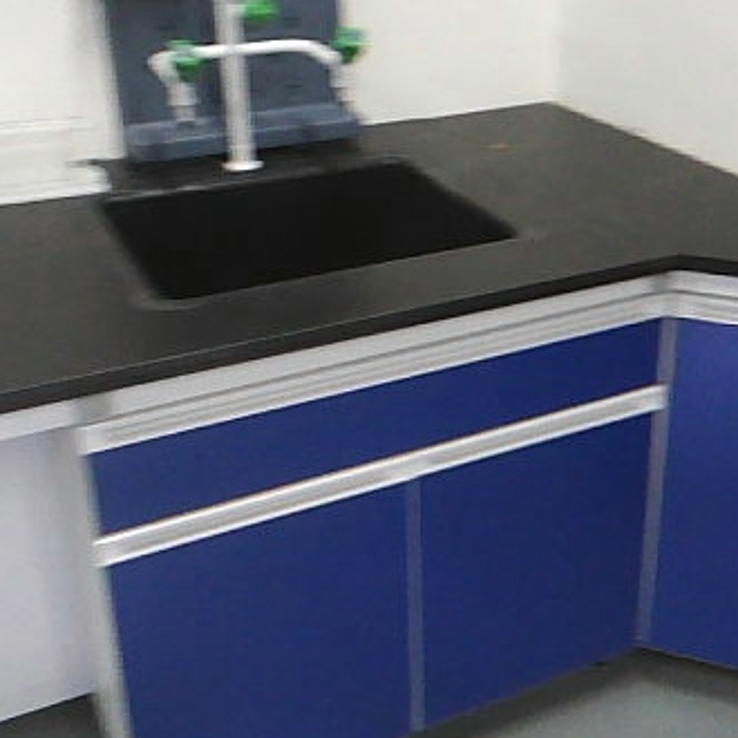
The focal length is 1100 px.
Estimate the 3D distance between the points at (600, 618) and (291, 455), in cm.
63.6
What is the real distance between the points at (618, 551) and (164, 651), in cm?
67.6
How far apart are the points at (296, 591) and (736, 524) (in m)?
0.648
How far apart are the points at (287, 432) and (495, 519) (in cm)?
36.2
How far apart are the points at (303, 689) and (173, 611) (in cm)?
24.1
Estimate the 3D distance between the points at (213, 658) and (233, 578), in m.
0.120
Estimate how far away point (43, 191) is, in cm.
163.1
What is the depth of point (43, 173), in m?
1.633
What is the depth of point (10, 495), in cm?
155.9
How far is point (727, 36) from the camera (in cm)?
168.6
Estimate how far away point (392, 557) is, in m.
1.446
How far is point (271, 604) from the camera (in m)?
1.376
